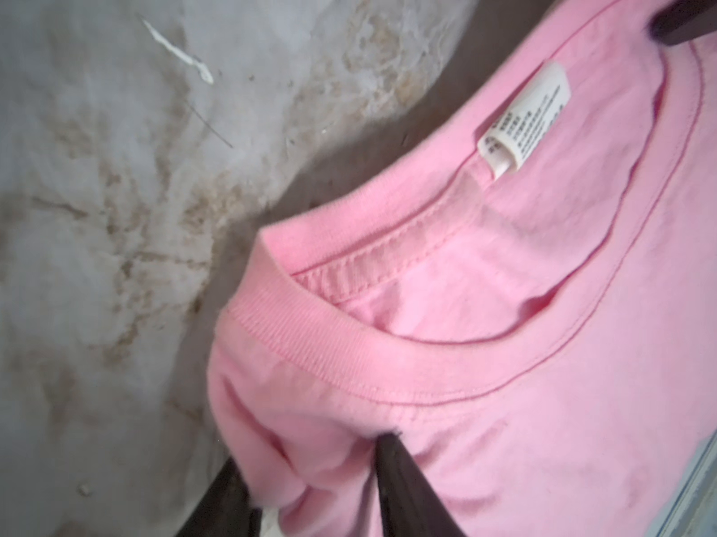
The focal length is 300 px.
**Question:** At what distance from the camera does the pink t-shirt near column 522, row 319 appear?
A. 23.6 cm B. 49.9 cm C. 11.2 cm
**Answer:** C. 11.2 cm

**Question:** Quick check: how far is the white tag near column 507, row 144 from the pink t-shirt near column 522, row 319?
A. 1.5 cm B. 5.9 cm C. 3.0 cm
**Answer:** B. 5.9 cm

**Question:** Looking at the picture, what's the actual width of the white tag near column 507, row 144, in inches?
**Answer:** 0.6 in

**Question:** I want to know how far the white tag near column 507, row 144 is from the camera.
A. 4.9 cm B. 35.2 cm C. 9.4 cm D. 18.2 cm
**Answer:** C. 9.4 cm

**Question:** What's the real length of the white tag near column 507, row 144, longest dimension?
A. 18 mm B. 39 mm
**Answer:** B. 39 mm

